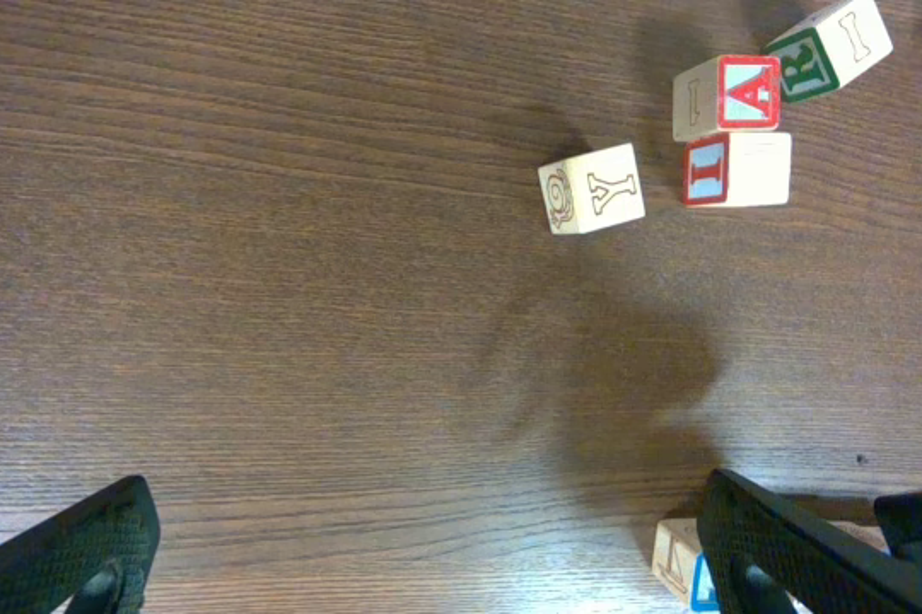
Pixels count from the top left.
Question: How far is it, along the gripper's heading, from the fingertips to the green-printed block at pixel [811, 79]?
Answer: approx. 19.5 centimeters

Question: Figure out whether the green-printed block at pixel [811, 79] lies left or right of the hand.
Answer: right

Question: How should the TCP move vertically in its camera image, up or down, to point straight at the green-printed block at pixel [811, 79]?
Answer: up

